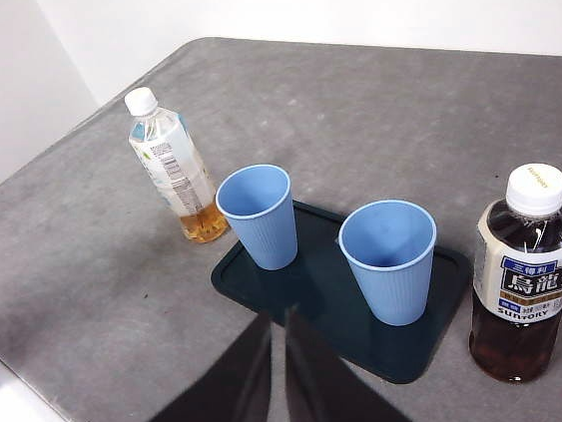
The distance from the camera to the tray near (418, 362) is 416 mm.
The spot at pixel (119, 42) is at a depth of 1201 mm.
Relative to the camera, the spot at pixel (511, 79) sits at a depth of 674 mm.
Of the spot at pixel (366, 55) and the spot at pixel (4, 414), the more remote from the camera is the spot at pixel (366, 55).
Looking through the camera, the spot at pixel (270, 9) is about 902 mm away.
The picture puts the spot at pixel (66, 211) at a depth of 725 mm.
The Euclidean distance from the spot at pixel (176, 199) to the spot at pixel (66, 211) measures 296 mm.
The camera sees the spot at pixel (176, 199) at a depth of 529 mm.
